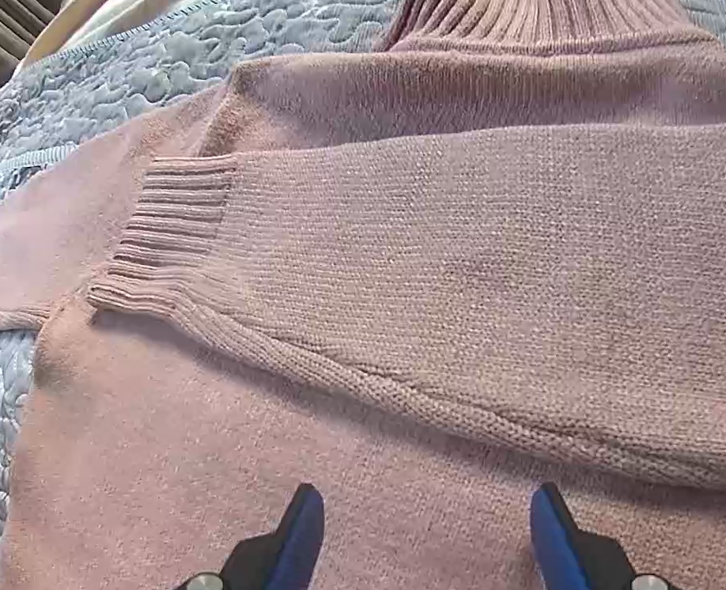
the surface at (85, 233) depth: 279mm
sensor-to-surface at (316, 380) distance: 168mm
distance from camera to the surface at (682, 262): 133mm
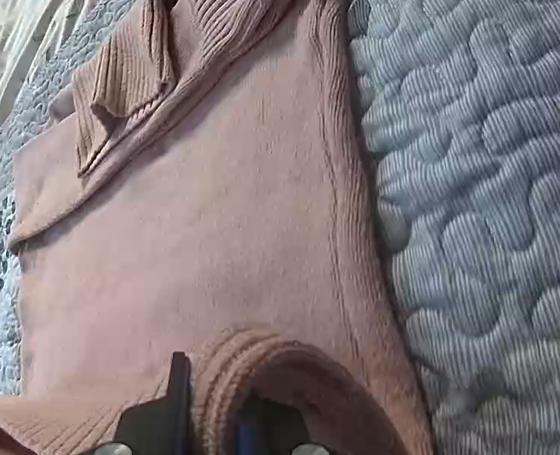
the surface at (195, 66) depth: 298mm
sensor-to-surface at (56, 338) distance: 393mm
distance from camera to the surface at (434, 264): 165mm
